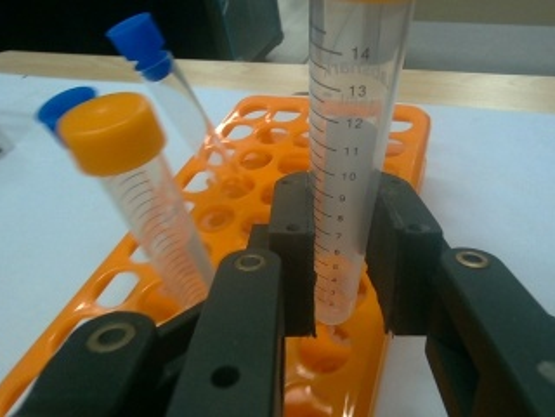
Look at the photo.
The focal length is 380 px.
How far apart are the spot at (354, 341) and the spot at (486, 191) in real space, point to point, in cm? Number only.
15.6

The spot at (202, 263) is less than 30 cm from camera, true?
Yes.

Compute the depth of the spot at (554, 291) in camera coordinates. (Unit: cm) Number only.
17.3

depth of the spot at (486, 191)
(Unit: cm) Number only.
22.5

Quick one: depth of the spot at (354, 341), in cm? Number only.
12.4

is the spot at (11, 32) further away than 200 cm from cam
No.

